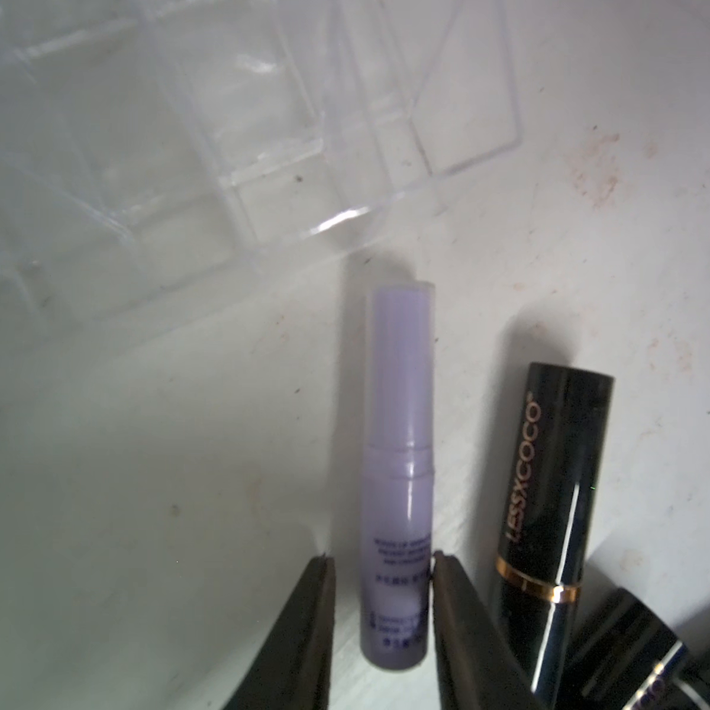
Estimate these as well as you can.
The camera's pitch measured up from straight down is 6°.
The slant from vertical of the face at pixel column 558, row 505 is 76°.
